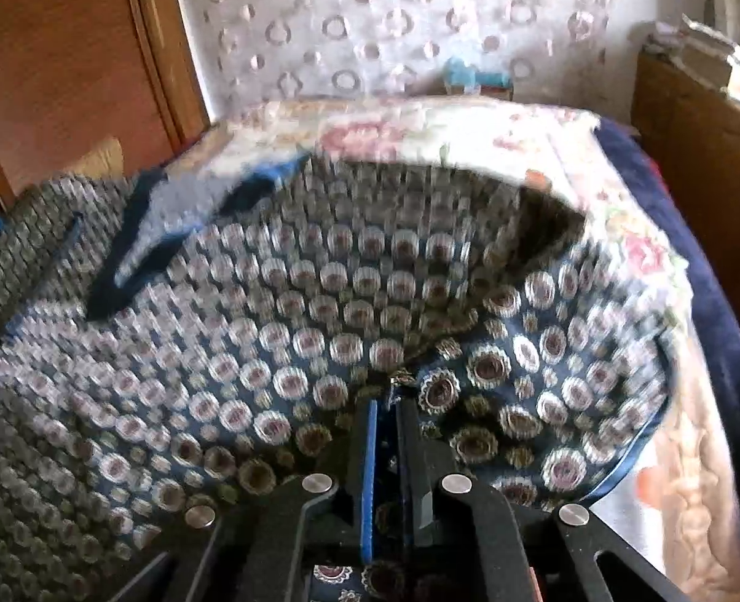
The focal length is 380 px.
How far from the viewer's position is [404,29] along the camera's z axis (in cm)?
148.8

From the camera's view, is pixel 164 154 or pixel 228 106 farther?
pixel 228 106

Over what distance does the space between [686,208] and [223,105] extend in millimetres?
2321

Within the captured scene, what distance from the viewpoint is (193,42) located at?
64.58 inches

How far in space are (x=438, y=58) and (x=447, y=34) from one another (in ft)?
0.45

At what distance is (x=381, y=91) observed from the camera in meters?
1.73

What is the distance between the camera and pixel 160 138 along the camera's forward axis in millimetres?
1117

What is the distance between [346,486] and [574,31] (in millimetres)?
2021

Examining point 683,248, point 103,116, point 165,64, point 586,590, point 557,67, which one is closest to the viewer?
point 586,590

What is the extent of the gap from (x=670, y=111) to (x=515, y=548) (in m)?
1.71

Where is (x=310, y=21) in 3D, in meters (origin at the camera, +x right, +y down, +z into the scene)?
(-0.318, -1.385, 1.520)

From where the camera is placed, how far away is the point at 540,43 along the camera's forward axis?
4.519 feet

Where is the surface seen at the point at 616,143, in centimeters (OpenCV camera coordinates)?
(75.9, -50.1, 94.3)

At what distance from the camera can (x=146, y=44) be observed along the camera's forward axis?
91.5 cm

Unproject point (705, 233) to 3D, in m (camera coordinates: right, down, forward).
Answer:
(1.147, -0.243, 0.924)

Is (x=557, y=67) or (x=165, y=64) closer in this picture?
(x=165, y=64)

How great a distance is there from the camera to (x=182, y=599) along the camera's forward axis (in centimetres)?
4.0

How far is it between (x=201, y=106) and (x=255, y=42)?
53.0 cm

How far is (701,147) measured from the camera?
881mm

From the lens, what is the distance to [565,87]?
148.3 cm

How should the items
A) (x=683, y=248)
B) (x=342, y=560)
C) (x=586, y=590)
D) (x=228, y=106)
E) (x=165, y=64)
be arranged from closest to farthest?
1. (x=586, y=590)
2. (x=342, y=560)
3. (x=683, y=248)
4. (x=165, y=64)
5. (x=228, y=106)

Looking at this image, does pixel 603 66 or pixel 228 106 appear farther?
pixel 228 106

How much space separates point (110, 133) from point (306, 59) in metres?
1.15
